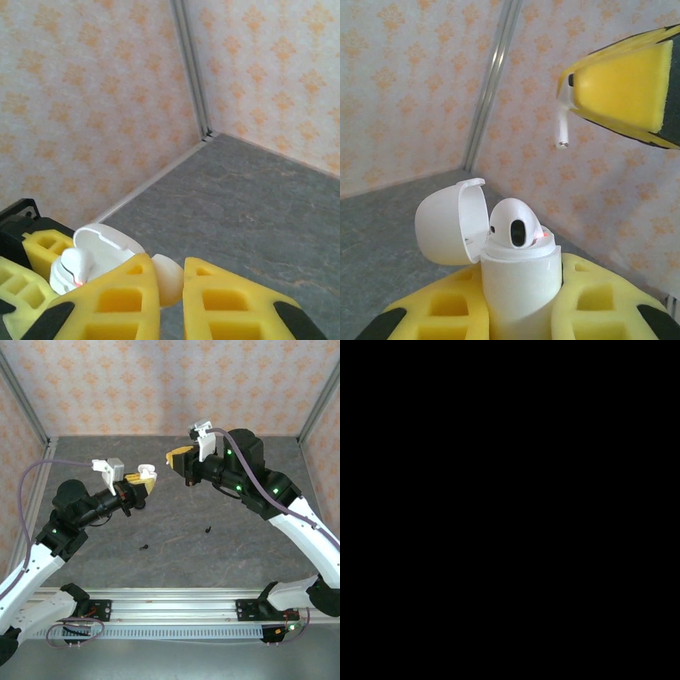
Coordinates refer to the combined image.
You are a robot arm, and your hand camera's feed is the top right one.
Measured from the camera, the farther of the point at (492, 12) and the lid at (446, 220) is the point at (492, 12).
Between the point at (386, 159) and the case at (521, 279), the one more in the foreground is the case at (521, 279).
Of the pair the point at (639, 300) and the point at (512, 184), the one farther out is the point at (512, 184).
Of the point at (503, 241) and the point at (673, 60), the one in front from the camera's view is the point at (503, 241).
